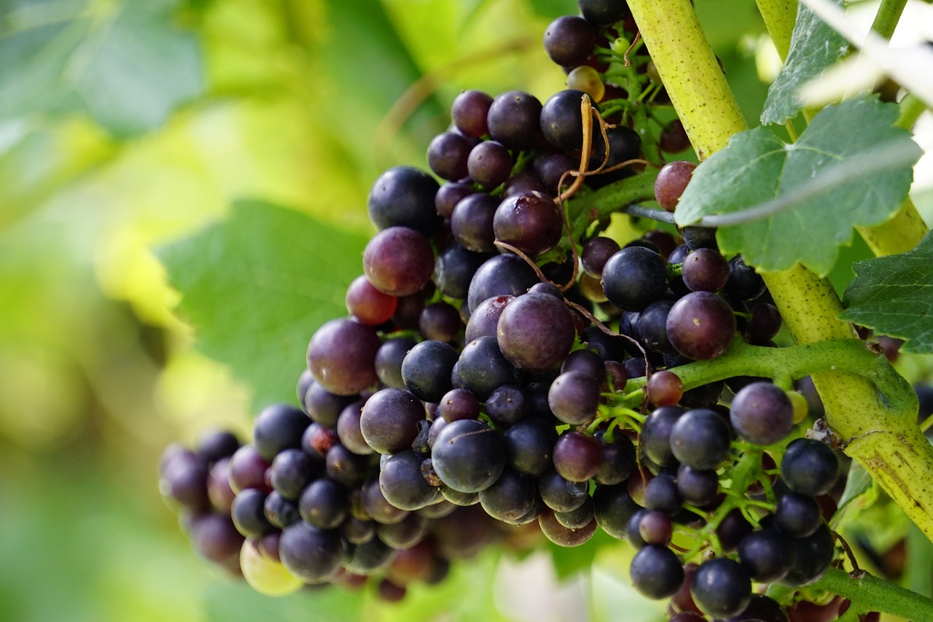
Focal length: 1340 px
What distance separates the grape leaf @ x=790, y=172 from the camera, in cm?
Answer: 26.2cm
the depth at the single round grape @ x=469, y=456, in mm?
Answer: 262mm
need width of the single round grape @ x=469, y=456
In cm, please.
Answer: 1.4cm
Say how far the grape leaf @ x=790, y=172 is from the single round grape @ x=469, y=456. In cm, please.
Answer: 8.4cm
